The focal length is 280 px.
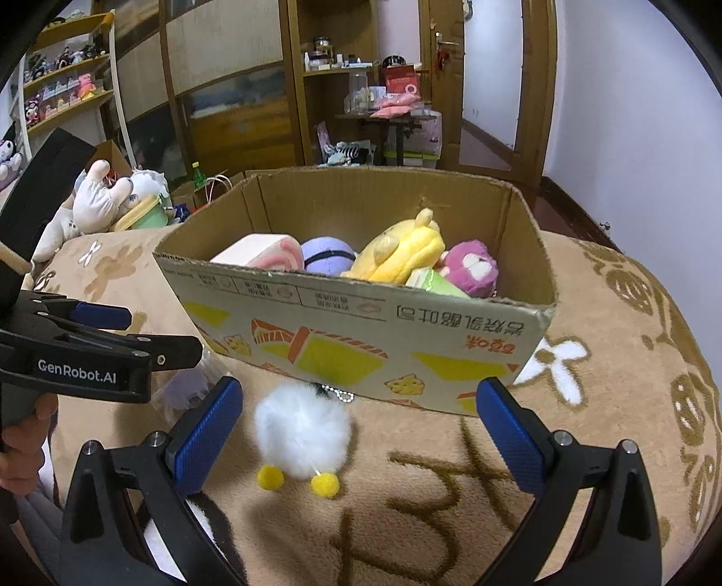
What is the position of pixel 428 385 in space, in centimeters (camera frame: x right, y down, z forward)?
(4.0, 5.0, 15.5)

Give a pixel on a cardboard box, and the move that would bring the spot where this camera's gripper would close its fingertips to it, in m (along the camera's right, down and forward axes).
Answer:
[361, 343], offset (0.000, -0.014, 0.014)

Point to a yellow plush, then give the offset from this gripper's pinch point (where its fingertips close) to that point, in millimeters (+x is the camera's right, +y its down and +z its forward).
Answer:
[402, 248], offset (26, -69, 45)

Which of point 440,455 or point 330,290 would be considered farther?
point 440,455

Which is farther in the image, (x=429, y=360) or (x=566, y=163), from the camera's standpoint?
(x=566, y=163)

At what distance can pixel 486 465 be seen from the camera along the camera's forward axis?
143mm

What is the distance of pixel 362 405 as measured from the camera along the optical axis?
0.188 m

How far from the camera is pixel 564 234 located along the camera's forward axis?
1.209 metres

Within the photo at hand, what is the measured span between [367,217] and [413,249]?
0.090m

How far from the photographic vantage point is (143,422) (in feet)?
0.564

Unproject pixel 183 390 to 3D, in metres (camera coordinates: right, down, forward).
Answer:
(-0.146, 0.075, 0.188)

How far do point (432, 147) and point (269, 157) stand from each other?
843 millimetres

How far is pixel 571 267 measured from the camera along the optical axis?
27.0 centimetres

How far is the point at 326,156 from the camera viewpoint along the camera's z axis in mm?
1220

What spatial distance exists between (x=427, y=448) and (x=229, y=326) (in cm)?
15.8

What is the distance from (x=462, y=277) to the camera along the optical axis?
189 mm

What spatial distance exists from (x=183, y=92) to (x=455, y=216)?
154.9 centimetres

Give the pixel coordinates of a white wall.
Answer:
[632,113]

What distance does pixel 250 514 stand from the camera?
130 millimetres

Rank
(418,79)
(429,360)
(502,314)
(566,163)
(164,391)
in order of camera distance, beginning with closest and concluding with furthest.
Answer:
(502,314) → (429,360) → (164,391) → (418,79) → (566,163)
